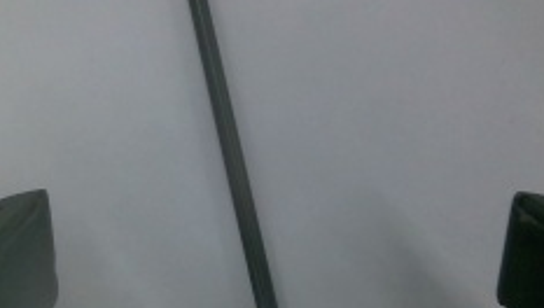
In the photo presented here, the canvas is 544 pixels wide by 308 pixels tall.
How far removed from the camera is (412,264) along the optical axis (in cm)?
14.2

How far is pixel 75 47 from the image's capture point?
15.7cm

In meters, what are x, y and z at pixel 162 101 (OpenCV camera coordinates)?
(-0.034, -0.016, 0.153)

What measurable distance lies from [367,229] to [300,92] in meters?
0.04

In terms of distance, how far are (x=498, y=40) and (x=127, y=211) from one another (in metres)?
0.12

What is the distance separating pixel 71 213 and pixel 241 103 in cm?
6.1

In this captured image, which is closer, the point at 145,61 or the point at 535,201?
the point at 535,201

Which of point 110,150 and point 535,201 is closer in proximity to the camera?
point 535,201

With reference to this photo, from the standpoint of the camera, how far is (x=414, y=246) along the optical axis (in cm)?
14.3

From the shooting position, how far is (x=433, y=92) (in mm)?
150

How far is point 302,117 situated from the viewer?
5.92 inches

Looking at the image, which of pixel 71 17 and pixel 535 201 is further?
pixel 71 17

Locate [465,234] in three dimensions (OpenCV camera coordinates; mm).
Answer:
(53, 22, 143)

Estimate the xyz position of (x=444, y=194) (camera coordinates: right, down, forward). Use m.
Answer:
(0.048, 0.012, 0.145)

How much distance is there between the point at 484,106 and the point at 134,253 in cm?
10.9

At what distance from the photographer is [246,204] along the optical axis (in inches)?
5.65

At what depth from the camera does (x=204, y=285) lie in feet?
0.47

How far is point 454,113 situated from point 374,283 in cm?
5.3

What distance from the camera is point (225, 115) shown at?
0.485 feet

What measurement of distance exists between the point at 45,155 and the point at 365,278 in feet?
0.34

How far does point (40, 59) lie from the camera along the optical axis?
0.516 ft
